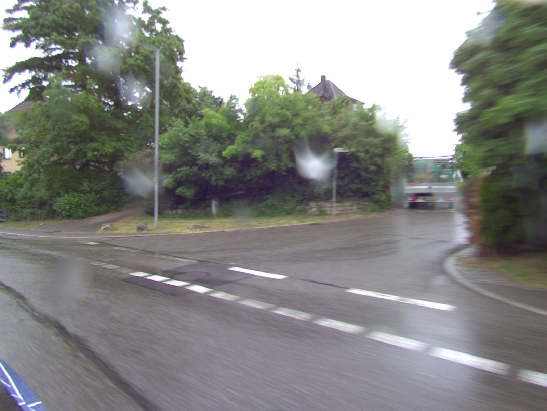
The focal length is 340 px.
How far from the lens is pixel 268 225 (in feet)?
47.6

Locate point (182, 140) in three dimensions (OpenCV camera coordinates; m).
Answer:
(-4.58, -3.18, 17.31)

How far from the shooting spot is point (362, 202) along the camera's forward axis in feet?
52.7

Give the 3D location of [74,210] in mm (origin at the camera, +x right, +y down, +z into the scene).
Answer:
(-12569, 280, 21764)

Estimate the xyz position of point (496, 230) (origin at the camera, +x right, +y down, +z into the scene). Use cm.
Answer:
(439, 48, 664)

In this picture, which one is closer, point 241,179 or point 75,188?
point 241,179

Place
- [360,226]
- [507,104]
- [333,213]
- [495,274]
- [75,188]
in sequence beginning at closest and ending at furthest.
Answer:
1. [507,104]
2. [495,274]
3. [360,226]
4. [333,213]
5. [75,188]

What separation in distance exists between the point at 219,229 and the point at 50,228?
486 inches

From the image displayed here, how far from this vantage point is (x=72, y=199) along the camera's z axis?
22.4m

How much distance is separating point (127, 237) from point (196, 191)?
4.84 m

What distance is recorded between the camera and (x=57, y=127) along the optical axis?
2073 centimetres

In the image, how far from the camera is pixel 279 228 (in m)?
13.9

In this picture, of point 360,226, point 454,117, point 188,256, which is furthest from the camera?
point 360,226

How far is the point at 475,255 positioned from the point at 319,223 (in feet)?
23.6

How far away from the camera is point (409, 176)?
16.6m

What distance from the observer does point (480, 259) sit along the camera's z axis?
7.28m

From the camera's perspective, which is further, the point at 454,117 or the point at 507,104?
the point at 454,117

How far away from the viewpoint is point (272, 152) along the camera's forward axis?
16.2m

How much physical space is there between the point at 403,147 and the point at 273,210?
7.08 m

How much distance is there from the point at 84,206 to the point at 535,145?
23.4 metres

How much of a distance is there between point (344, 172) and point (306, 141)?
226 cm

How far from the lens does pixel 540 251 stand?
6.63 meters

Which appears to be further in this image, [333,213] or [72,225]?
[72,225]
